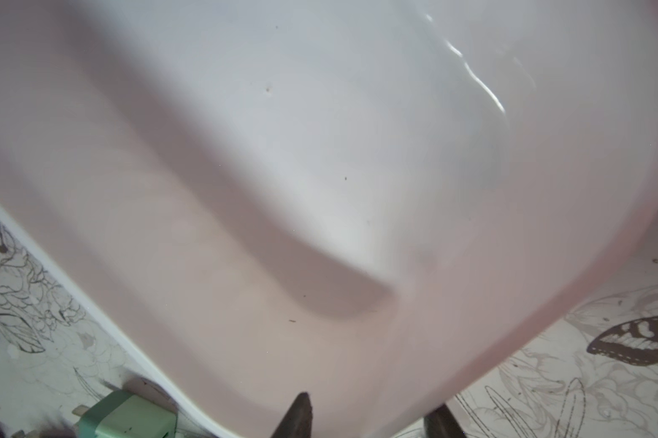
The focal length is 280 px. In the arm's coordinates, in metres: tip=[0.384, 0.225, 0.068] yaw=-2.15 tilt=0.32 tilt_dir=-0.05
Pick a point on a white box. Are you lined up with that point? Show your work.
White box: pixel (407, 131)
Going straight down, the gripper lands at: (387, 330)
Error right in the image ~ 0.007 m
Error up in the image ~ 0.092 m
Image right, in the arm's axes = (cos(yaw), sin(yaw)) = (cos(-2.15), sin(-2.15)) = (-0.547, -0.837)
Image up, in the arm's axes = (-sin(yaw), cos(yaw)) = (0.837, -0.547)
Move = error right * image right + error up * image up = 0.007 * (-0.547, -0.837) + 0.092 * (0.837, -0.547) = (0.073, -0.056) m
Goal = tip + move = (0.384, 0.225) + (0.073, -0.056) = (0.457, 0.169) m
Length of the move = sqrt(0.073**2 + (-0.056)**2) = 0.092 m
Lined up (within 0.02 m)? 0.092 >= 0.02, so no
